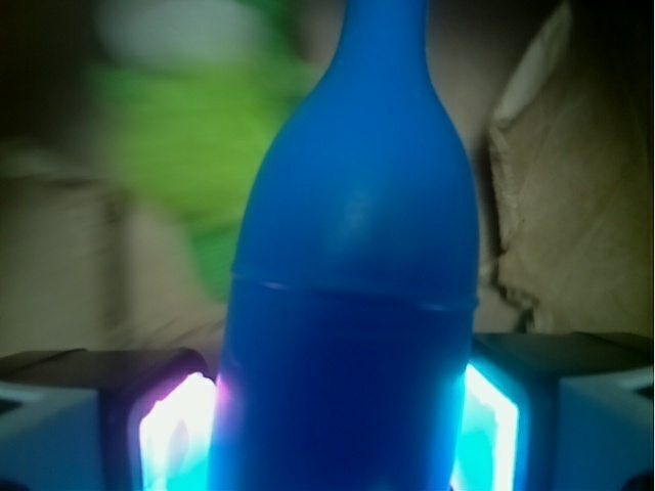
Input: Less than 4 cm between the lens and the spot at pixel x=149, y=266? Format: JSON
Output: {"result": false}
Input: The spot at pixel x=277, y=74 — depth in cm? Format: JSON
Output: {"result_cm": 8.8}
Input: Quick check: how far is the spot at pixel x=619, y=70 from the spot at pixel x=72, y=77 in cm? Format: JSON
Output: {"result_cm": 15.1}
